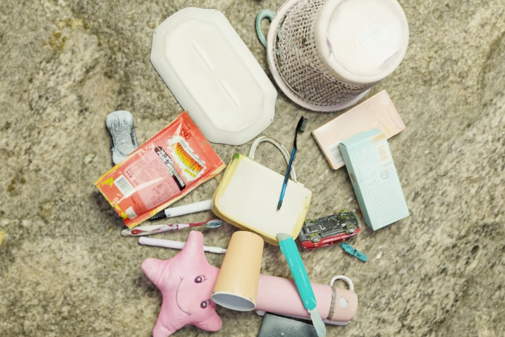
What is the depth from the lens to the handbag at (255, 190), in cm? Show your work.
Edge pixels: (283, 145), (242, 230)
Real size across the view: about 17.0 cm
Apparent size = sqrt((283 - 242)^2 + (230 - 145)^2) = 94 px
Focal length: about 580 px
Depth = focal length * real size / apparent size = 580 * 17.0 / 94 = 104.9 cm
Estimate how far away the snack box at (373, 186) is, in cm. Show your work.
Edge pixels: (359, 133), (391, 223)
Real size across the view: about 17.5 cm
Apparent size = sqrt((391 - 359)^2 + (223 - 133)^2) = 96 px
Depth = focal length * real size / apparent size = 580 * 17.5 / 96 = 105.7 cm
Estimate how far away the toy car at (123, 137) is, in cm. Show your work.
Edge pixels: (116, 110), (124, 159)
Real size across the view: about 8.7 cm
Apparent size = sqrt((124 - 116)^2 + (159 - 110)^2) = 50 px
Depth = focal length * real size / apparent size = 580 * 8.7 / 50 = 100.9 cm
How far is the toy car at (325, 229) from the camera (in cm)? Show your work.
Edge pixels: (297, 238), (359, 220)
Real size across the view: about 11.9 cm
Apparent size = sqrt((359 - 297)^2 + (238 - 220)^2) = 65 px
Depth = focal length * real size / apparent size = 580 * 11.9 / 65 = 106.2 cm
